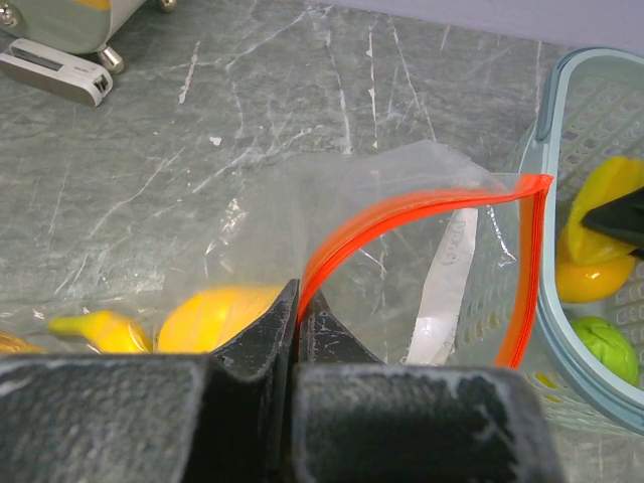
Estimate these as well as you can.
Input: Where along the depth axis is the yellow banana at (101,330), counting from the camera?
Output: 30.0 cm
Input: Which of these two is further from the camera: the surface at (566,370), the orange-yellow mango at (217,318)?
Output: the orange-yellow mango at (217,318)
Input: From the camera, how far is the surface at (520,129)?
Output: 51.0 cm
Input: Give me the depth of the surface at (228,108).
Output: 44.7 cm
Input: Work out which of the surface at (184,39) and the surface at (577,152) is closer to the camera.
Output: the surface at (577,152)
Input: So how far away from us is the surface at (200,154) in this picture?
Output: 41.4 cm
